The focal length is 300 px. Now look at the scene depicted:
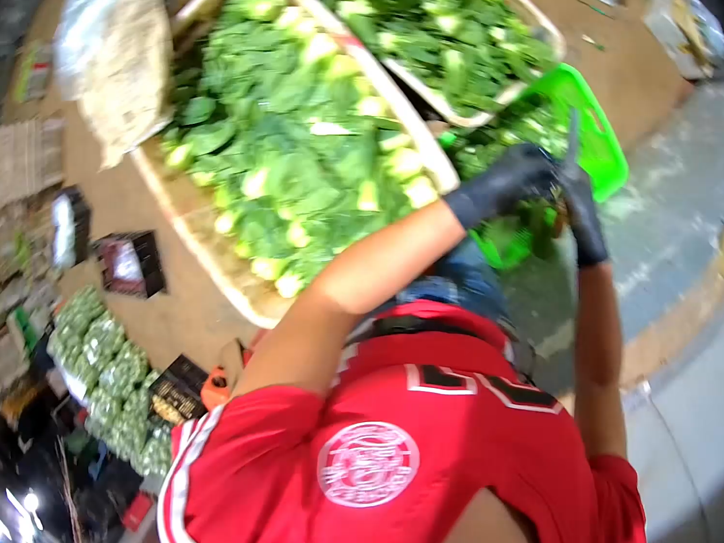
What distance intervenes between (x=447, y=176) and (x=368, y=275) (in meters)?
0.24

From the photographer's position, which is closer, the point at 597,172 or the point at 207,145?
the point at 207,145

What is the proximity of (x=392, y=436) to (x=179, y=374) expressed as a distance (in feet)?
7.24

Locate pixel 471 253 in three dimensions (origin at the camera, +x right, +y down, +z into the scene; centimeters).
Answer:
(27.6, -4.6, 72.0)

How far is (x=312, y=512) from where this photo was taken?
119 millimetres

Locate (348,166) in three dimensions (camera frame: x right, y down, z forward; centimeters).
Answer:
(-2.5, -18.6, 50.6)

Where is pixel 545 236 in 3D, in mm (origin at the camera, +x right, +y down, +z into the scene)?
(255, -48, 358)

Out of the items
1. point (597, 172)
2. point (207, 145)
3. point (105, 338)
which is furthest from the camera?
point (105, 338)

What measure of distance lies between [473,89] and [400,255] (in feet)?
2.02

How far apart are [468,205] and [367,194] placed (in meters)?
0.23

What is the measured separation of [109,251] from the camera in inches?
59.34

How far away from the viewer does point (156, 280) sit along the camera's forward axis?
159.9 centimetres

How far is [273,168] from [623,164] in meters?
1.14

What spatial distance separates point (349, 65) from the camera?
1.516ft

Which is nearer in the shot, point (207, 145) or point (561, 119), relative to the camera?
point (207, 145)

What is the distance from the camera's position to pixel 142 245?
4.742 ft

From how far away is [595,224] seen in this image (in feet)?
1.03

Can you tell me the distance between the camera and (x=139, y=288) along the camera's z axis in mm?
1540

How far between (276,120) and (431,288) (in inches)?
16.23

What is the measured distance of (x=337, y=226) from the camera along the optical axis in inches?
21.82

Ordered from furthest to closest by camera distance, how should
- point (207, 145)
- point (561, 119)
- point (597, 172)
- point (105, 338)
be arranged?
point (105, 338) > point (561, 119) > point (597, 172) > point (207, 145)

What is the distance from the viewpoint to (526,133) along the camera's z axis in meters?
0.96
